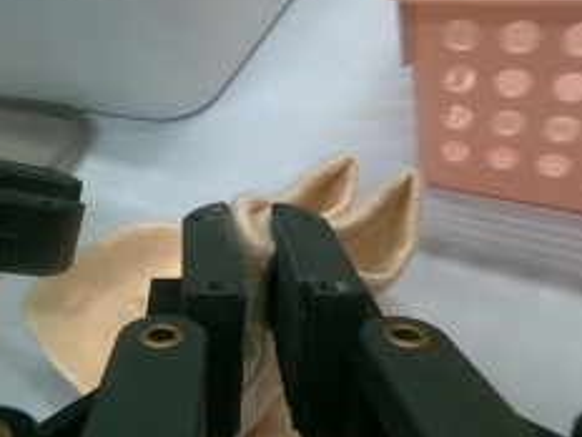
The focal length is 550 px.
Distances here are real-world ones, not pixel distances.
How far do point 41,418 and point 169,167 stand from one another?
0.126 m

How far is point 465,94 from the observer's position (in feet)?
0.594

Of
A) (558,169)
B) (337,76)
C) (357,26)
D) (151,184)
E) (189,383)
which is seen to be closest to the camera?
(189,383)

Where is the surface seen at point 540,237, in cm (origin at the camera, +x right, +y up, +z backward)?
(8.3, -0.6, -19.9)

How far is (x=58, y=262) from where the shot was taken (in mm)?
156

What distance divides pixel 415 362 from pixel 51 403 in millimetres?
159

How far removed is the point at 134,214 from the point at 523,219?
154 mm

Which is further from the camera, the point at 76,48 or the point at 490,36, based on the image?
the point at 76,48

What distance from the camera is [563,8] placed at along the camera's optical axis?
149 millimetres

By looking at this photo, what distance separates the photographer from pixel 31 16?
245mm

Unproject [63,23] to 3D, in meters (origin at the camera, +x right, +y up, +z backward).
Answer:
(-0.106, 0.091, -0.241)

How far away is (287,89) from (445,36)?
123mm

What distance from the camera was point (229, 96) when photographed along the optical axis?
285 mm

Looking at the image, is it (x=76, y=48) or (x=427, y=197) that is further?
(x=76, y=48)

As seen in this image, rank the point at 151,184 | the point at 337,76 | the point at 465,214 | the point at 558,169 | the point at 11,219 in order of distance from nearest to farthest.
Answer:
the point at 11,219
the point at 558,169
the point at 465,214
the point at 151,184
the point at 337,76

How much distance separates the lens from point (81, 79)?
0.270m

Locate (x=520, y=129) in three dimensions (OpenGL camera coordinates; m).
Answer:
(0.070, 0.028, -0.183)

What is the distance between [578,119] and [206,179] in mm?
142

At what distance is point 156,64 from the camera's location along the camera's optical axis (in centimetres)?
24.9

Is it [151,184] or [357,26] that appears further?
[357,26]

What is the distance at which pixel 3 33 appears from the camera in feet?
0.862

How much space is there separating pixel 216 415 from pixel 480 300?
13.4 centimetres

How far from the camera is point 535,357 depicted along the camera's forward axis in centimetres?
17.1
